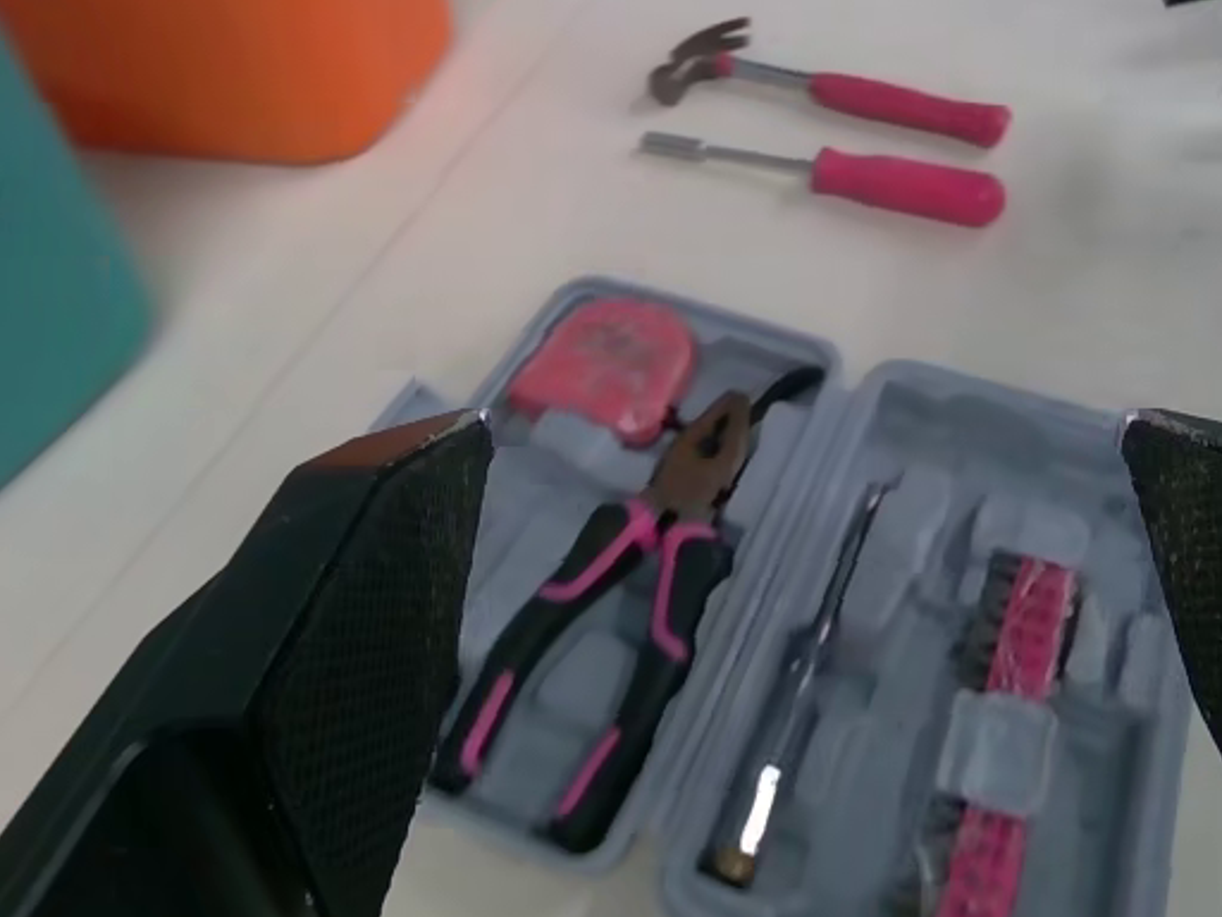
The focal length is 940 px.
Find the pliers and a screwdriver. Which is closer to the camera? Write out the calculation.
Pliers: at (669, 524), depth ≈ 30.9 cm
Screwdriver: at (941, 192), depth ≈ 41.3 cm
Compare the depths: 30.9 < 41.3
Answer: pliers
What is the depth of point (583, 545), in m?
0.30
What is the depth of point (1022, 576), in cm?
28.6
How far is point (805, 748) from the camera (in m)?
0.26
